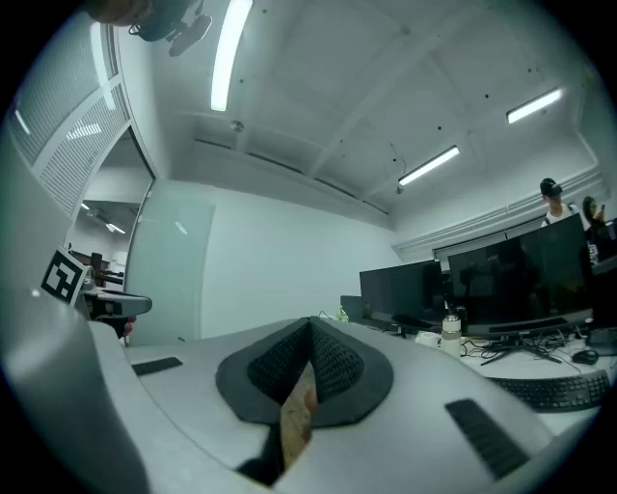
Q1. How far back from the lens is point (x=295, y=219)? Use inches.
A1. Roughly 95.7 inches

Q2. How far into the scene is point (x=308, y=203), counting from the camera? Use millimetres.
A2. Roughly 2822 millimetres

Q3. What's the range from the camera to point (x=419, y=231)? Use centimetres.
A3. Roughly 313.3 centimetres

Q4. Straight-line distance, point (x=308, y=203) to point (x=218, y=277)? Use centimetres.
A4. Roughly 204.9 centimetres

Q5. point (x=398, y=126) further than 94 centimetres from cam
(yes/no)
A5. Yes

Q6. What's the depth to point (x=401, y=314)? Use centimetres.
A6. Roughly 72.0 centimetres

